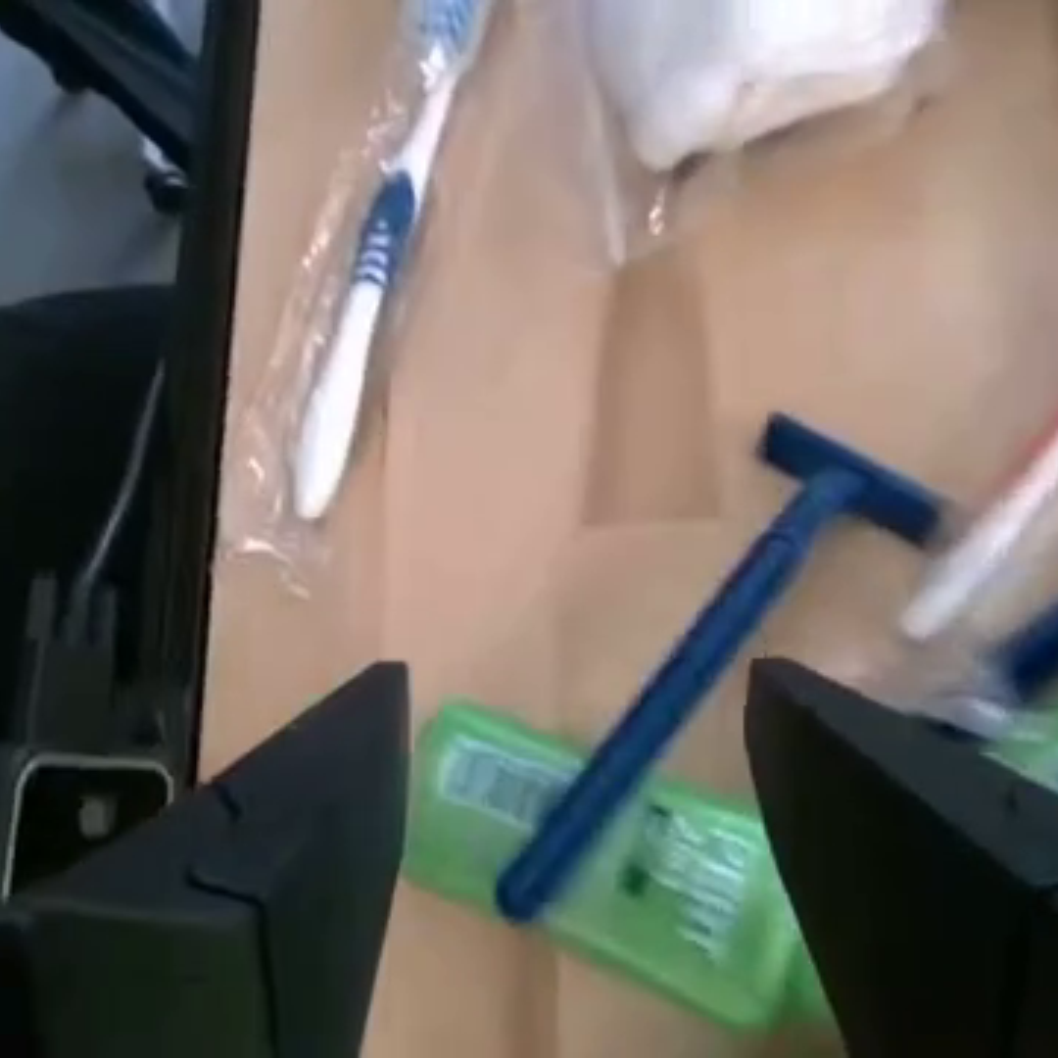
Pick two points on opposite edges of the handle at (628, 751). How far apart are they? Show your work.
Real span ≈ 10.3 cm
Edges: (506, 915), (839, 470)
Span in pixels = √((839 − 506)² + (915 − 470)²) = 556 px
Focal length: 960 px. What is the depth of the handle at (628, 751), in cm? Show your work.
Depth = focal length × real span ÷ span in pixels = 960 × 10.3 ÷ 556 = 17.8 cm
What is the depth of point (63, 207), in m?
1.510
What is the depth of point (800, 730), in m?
0.090
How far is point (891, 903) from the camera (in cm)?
7.5
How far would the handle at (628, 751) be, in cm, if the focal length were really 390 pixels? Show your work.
Depth = focal length × real span ÷ span in pixels = 390 × 10.3 ÷ 556 = 7.2 cm
